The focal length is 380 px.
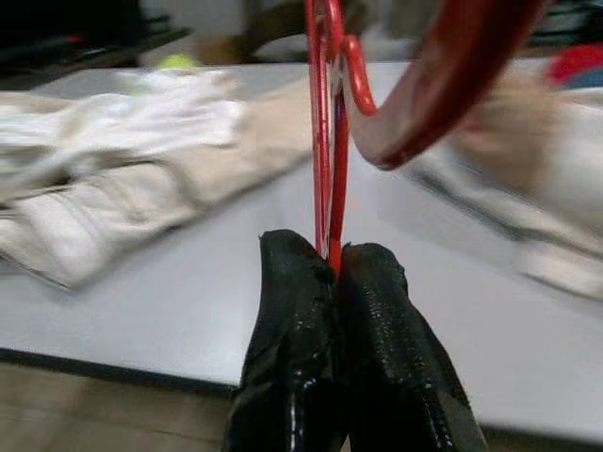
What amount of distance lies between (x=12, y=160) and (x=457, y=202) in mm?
346

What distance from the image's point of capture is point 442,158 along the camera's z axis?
289mm

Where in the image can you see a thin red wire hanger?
(325, 141)

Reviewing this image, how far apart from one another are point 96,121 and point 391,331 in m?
0.36

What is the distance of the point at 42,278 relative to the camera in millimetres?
243

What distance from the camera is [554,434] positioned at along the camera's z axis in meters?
0.15

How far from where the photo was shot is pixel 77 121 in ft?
1.12

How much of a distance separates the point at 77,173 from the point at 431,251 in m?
0.26

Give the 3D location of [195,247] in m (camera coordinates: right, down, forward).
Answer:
(-0.076, 0.017, 0.270)

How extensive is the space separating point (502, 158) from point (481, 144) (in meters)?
0.02

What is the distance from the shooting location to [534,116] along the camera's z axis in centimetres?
24.3

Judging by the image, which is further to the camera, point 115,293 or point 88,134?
point 88,134

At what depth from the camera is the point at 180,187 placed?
28.9cm

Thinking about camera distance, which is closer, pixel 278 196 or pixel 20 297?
pixel 20 297

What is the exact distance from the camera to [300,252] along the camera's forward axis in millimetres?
84

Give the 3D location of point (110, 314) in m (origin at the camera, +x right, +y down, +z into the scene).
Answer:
(-0.114, 0.055, 0.224)

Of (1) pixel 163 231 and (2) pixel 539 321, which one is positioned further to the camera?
(1) pixel 163 231

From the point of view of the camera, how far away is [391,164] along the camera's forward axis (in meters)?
0.07
